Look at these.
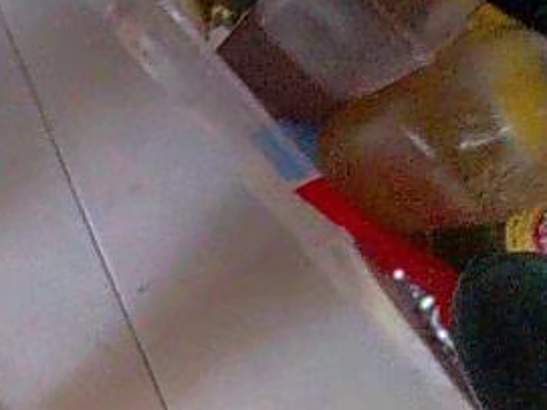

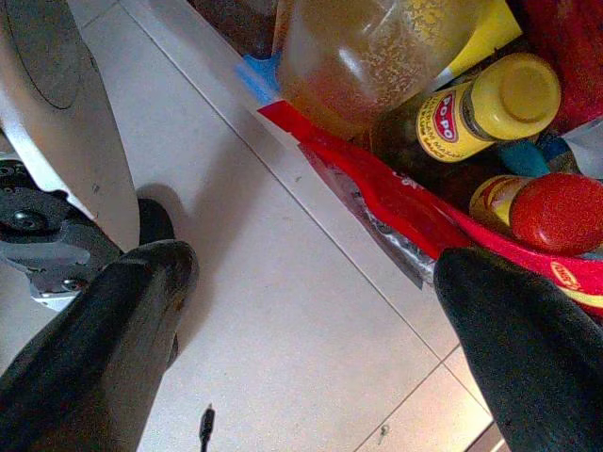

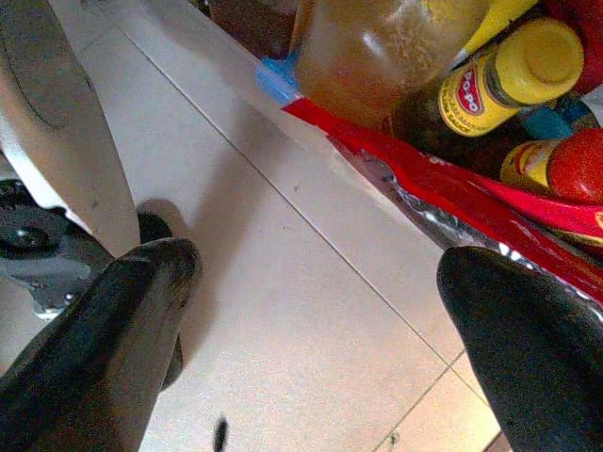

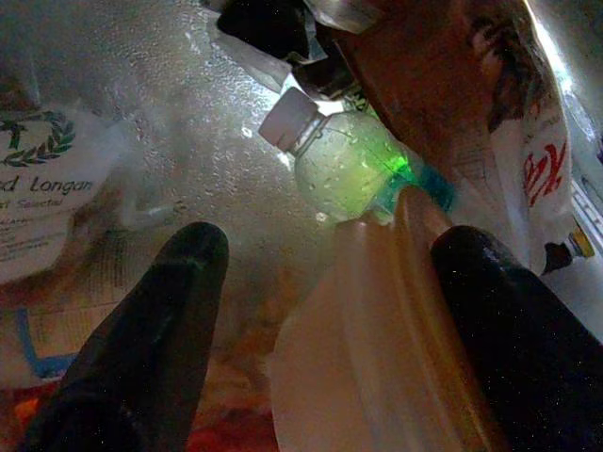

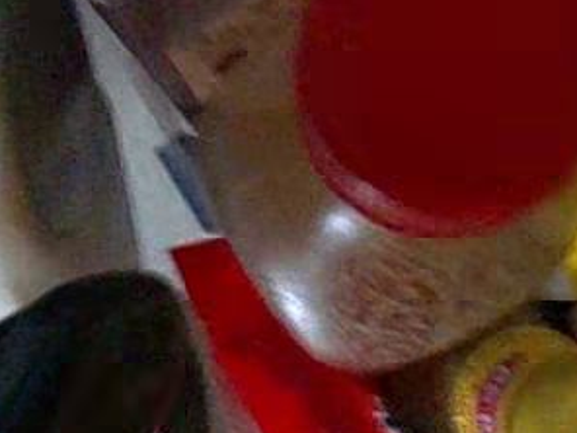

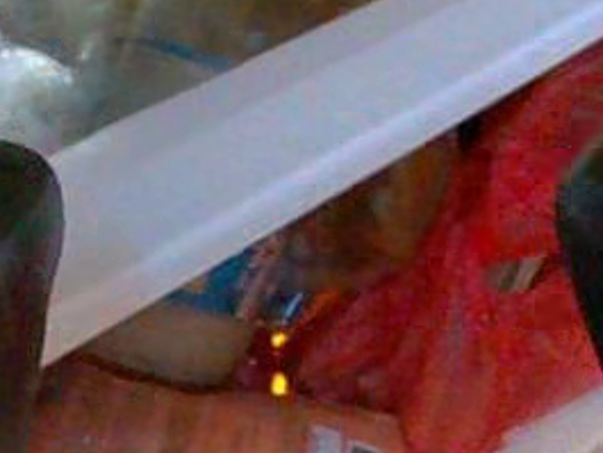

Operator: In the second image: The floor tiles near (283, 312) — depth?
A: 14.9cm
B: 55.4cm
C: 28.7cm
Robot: B
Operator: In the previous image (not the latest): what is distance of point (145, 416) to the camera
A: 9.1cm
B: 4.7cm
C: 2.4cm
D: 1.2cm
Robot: A
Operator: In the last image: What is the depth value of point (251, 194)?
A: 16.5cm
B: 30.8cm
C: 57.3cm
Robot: A
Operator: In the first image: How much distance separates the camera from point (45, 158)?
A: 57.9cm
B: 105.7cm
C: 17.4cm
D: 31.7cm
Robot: A
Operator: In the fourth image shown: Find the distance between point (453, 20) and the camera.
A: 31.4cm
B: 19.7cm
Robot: B
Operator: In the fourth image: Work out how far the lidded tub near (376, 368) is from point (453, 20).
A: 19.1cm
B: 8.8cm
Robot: A
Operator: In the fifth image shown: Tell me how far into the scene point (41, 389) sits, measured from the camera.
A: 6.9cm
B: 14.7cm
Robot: A
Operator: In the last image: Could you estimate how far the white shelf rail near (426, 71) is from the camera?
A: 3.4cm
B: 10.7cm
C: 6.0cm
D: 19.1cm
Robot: D
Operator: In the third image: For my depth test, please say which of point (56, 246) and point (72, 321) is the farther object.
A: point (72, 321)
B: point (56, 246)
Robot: B
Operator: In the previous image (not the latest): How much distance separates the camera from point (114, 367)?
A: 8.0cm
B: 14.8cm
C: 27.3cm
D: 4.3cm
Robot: A
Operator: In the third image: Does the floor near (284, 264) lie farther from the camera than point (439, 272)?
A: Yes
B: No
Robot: A
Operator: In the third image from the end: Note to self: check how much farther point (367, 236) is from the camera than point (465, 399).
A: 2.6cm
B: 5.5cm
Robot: A
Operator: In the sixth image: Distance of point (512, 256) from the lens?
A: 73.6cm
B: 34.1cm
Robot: B
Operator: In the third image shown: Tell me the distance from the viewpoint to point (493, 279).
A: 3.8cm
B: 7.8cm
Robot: B
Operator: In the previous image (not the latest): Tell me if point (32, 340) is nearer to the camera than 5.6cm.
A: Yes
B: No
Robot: B
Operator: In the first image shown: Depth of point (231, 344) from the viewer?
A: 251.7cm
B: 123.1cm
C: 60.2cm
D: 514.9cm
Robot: C
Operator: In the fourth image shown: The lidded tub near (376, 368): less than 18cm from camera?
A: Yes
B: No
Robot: A
